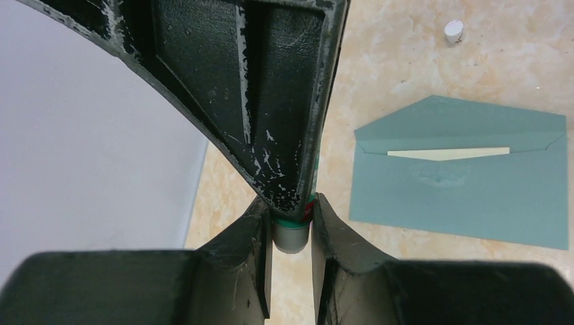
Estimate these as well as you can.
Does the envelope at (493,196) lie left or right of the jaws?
right
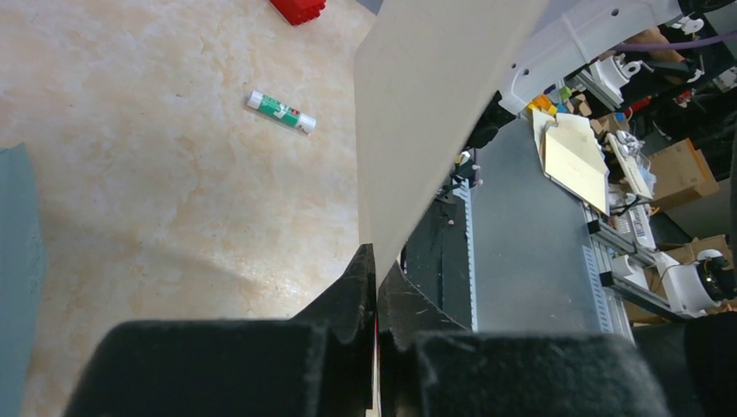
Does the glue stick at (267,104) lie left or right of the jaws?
left
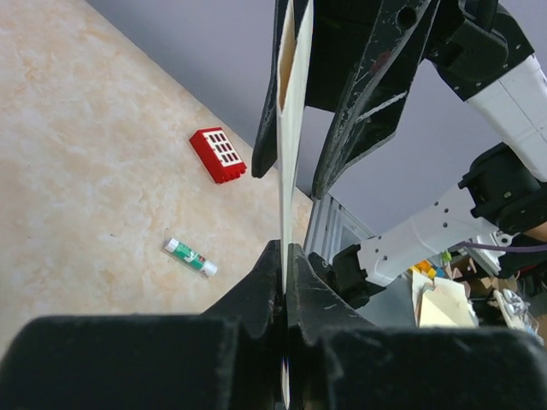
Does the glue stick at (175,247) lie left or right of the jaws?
left
